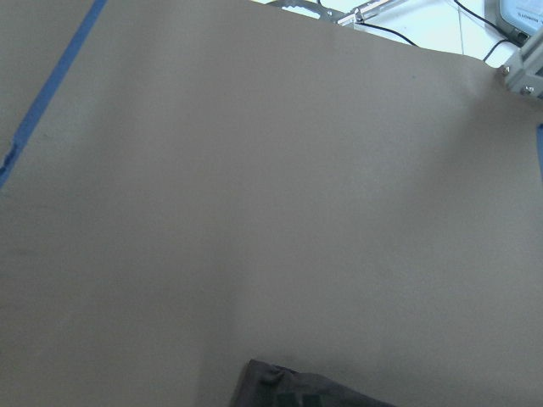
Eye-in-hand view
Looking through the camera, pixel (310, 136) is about 0.31 m away.
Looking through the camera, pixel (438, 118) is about 0.34 m away.
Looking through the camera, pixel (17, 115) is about 0.27 m away.
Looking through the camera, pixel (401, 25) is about 0.56 m away.
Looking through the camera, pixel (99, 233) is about 0.25 m away.
